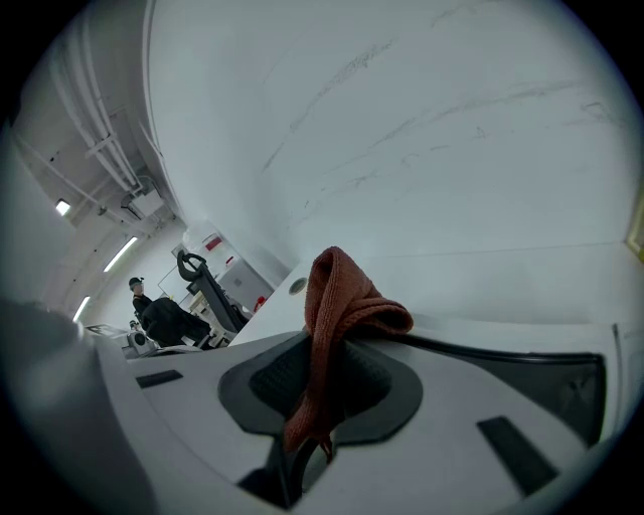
1. Find which of the spot at pixel (436, 314) and the spot at pixel (333, 160) lies farther from the camera.
I'd go with the spot at pixel (333, 160).
2. Quick one: depth of the cloth at (337, 301)? Roughly is fine.
0.09 m from the camera.
3. Find the real distance, not the image one, between the spot at pixel (289, 380) and the cloth at (337, 301). Roughly is fine.
My estimate is 0.06 m.
4. what's the real distance the spot at pixel (333, 160) to the spot at pixel (305, 253)
Roughly is fine.
That's roughly 0.34 m.
5. what is distance of the spot at pixel (276, 321) to the camera
Roughly is fine.
0.38 m or so.
6. Find the distance between the spot at pixel (436, 314) and the spot at pixel (355, 139). Roughly is fine.
Somewhere around 0.28 m.
7. What's the depth to the spot at pixel (399, 199)? Roughly is fine.
The depth is 0.22 m.
